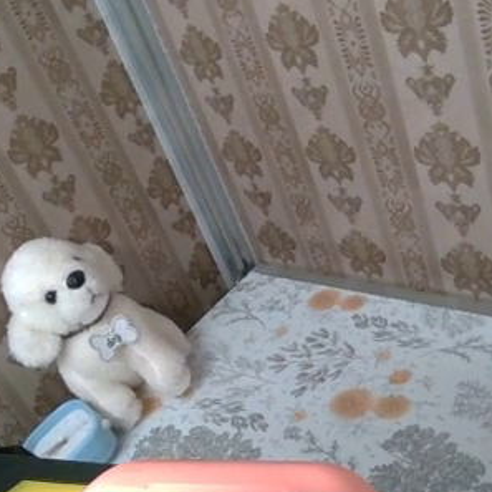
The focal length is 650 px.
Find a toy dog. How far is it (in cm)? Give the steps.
Position in the image: (91, 328)
Opposite edges: (11, 254), (138, 387)
Apparent size = √((138 − 11)² + (387 − 254)²) = 184 px
Physical size ≈ 20.6 cm
Depth = focal length × physical size / apparent size = 650 × 20.6 / 184 = 72.8 cm
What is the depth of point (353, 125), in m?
0.674
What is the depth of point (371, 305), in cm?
74.1
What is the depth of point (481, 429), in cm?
54.9
